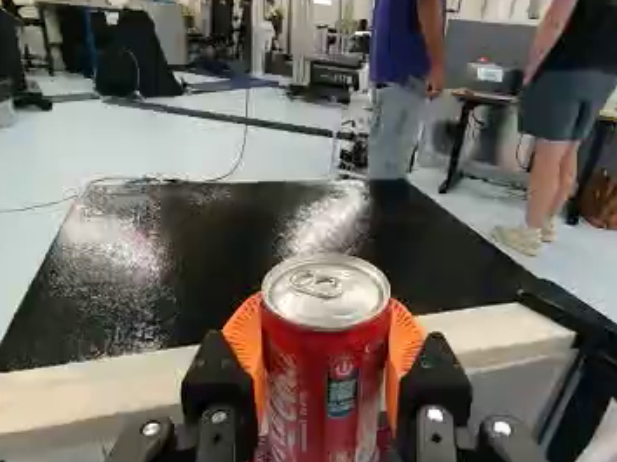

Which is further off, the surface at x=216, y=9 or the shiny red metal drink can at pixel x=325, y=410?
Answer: The surface at x=216, y=9.
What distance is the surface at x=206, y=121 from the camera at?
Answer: ~4601 millimetres.
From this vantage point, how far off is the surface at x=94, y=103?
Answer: ~4904 millimetres.
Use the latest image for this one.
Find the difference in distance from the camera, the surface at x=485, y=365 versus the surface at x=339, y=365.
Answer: ~159 millimetres.
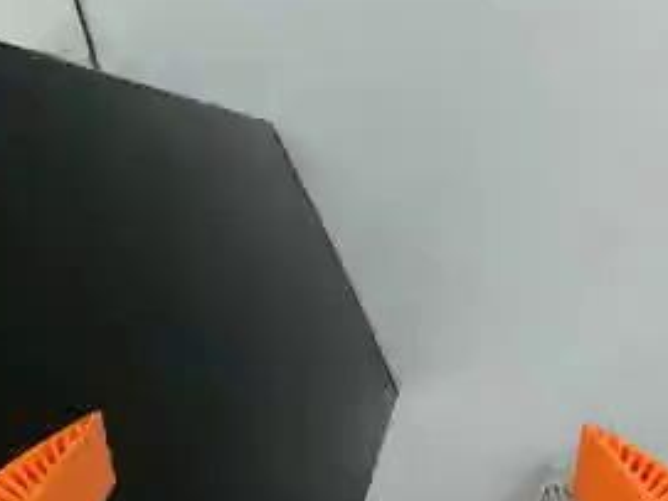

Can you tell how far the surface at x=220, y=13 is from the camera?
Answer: ~937 millimetres.
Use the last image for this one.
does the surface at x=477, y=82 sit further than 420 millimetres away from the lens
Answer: Yes.
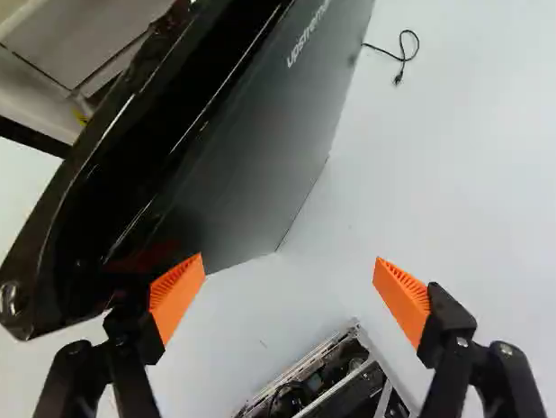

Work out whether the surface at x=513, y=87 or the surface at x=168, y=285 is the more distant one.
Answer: The surface at x=513, y=87.
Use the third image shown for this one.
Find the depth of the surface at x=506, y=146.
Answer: ~841 millimetres.
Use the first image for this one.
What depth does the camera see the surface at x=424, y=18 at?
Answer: ~1831 millimetres.
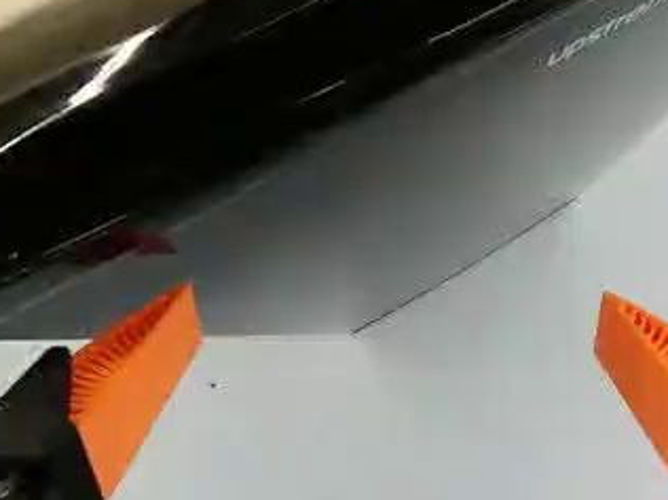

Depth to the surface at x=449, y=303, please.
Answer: ~884 millimetres.
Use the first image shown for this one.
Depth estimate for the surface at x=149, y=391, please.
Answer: ~259 millimetres.
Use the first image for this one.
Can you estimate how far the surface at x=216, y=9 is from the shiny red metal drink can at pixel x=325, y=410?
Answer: ~8516 millimetres.
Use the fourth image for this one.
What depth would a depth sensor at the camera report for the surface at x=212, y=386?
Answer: ~883 millimetres.
